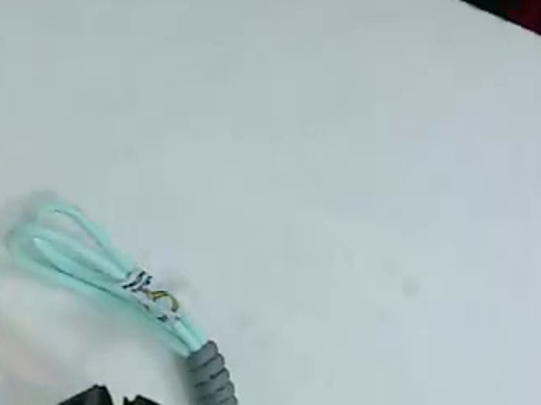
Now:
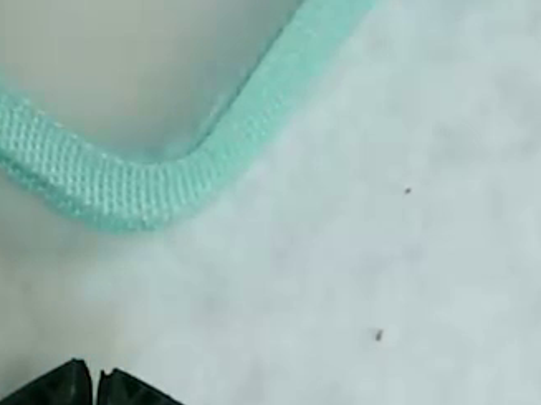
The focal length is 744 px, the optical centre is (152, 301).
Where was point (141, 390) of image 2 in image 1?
on the gripper
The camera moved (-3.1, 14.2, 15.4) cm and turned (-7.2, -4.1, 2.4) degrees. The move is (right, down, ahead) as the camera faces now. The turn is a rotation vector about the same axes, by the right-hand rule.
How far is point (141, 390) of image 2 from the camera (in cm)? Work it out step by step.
Match in image 1: it moves with the camera, so can't triangulate
Depth ≈ 13.0 cm
